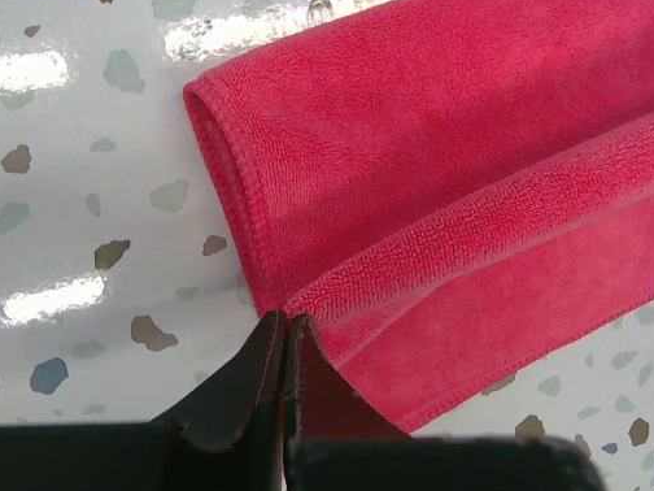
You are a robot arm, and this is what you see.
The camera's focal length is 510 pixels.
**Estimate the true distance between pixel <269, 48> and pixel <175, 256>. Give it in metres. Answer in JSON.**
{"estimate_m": 0.085}

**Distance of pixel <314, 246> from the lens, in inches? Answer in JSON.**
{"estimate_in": 7.2}

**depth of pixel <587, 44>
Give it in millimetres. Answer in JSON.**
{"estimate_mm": 210}

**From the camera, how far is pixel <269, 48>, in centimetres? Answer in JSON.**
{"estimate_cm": 18.0}

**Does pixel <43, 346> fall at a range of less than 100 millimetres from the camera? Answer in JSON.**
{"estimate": false}

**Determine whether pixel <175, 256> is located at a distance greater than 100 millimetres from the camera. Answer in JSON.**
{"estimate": true}

